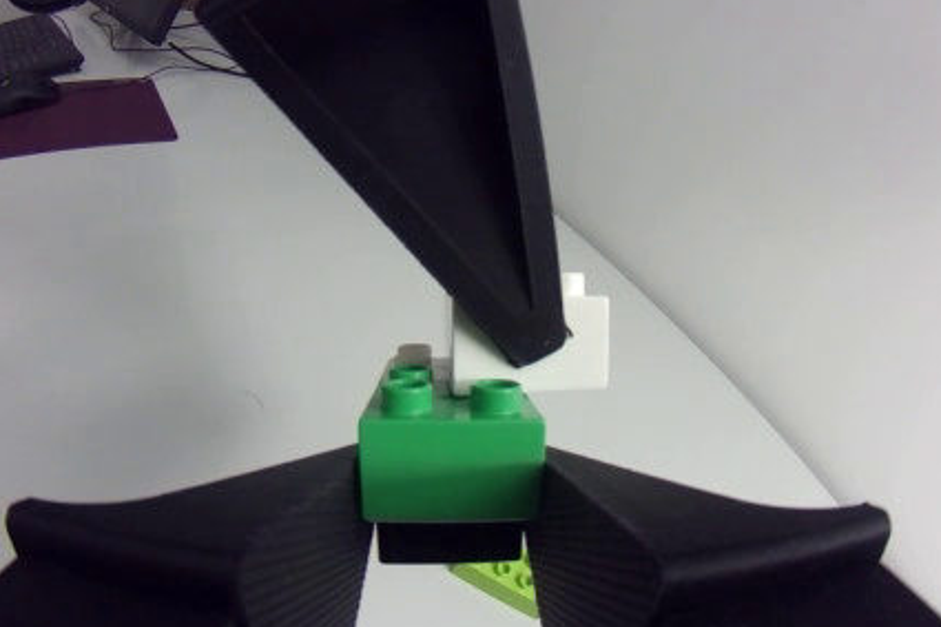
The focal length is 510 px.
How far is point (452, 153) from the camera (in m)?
0.08
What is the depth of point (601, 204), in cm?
73.0
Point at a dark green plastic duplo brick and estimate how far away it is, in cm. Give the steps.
Location: (448, 455)
Opposite edges: (359, 444), (543, 444)
Size in pixels = 543 - 359 = 184 px
Real size ≈ 3.1 cm
Distance from the camera = focal length · real size / size in pixels = 510 · 3.1 / 184 = 8.6 cm
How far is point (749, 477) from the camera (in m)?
0.46
